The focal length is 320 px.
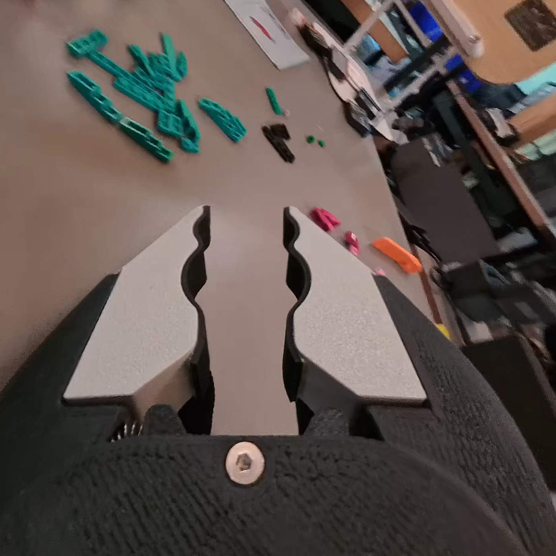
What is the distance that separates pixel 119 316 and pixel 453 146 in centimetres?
302.7

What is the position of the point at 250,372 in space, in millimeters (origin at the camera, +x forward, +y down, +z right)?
(178, 47, -16)

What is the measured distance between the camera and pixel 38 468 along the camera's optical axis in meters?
0.05

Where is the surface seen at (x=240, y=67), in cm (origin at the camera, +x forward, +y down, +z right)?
(29.7, -21.3, -3.9)

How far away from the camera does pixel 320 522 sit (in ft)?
0.16

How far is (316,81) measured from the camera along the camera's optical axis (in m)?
0.44

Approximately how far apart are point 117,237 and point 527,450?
0.504 feet

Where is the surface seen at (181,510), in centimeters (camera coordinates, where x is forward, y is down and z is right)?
(4.9, 3.2, -1.4)

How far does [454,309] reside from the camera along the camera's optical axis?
421mm

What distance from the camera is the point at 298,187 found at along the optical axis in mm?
286

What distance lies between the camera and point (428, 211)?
531 millimetres

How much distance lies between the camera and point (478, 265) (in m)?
0.43

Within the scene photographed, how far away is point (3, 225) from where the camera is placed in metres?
0.12

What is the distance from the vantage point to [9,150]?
12.4 cm
